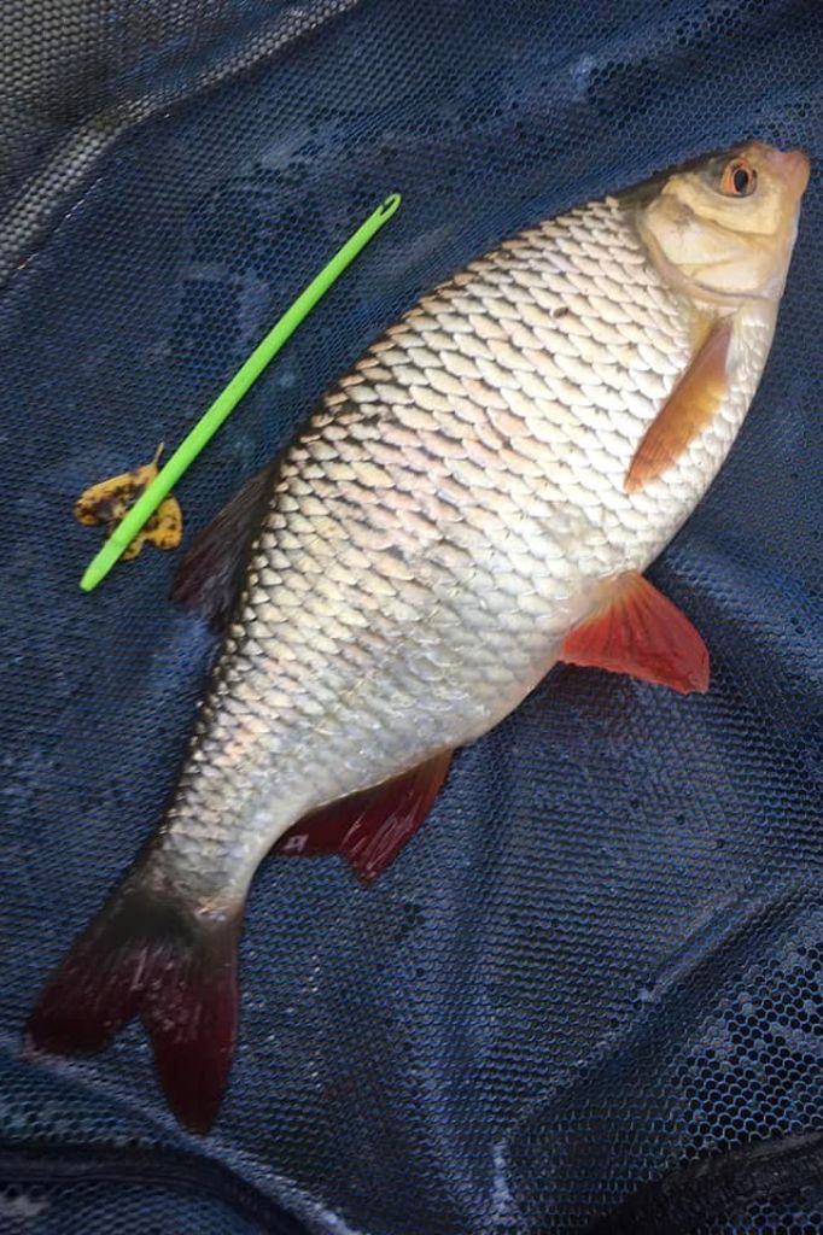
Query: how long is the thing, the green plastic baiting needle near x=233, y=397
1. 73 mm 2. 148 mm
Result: 2.
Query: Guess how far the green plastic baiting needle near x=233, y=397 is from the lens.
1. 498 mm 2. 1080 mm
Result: 1.
